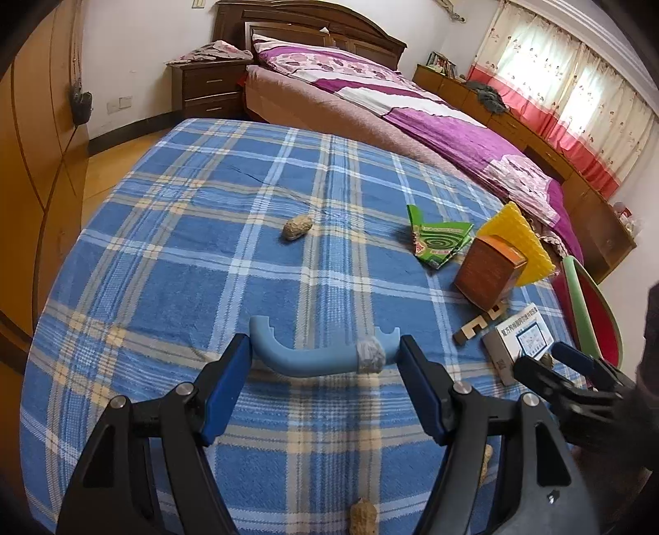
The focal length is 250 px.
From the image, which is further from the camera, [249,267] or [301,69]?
[301,69]

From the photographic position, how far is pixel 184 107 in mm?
1064

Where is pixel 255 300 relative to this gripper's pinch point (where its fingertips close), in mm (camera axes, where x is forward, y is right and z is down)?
(19, -43, -17)

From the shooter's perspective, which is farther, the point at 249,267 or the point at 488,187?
the point at 488,187

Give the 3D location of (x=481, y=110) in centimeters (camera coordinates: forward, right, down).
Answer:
(209.6, 181.5, -189.4)

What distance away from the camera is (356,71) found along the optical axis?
1413 millimetres

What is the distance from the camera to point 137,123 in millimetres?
1121

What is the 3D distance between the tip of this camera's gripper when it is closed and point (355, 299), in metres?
0.046

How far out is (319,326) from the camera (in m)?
0.151

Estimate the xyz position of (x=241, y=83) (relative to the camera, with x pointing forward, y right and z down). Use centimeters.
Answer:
(116.6, -52.4, -115.3)

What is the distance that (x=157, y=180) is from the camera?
192 mm

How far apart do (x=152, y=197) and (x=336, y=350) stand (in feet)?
0.653

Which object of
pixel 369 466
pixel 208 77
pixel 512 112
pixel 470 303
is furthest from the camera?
pixel 512 112

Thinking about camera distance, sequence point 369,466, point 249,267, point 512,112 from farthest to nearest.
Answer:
point 512,112 > point 249,267 > point 369,466

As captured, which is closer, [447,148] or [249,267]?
[249,267]

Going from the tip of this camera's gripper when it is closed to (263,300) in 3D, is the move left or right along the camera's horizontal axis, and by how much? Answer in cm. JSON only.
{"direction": "left", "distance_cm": 3.9}

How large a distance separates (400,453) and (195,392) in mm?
115

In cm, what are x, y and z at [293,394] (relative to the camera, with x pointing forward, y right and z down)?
(12.2, -1.8, 6.5)

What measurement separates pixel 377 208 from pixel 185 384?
0.733ft

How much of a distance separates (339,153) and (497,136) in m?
1.949

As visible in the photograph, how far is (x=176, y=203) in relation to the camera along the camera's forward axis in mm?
181

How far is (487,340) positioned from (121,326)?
26.2 cm

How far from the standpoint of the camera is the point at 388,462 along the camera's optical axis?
4.23 inches

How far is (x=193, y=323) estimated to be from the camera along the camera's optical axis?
0.425 ft

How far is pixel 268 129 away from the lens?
303 mm

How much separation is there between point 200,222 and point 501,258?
0.769 ft

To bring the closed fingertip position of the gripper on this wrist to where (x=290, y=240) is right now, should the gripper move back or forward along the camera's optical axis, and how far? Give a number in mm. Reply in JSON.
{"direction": "forward", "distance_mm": 56}
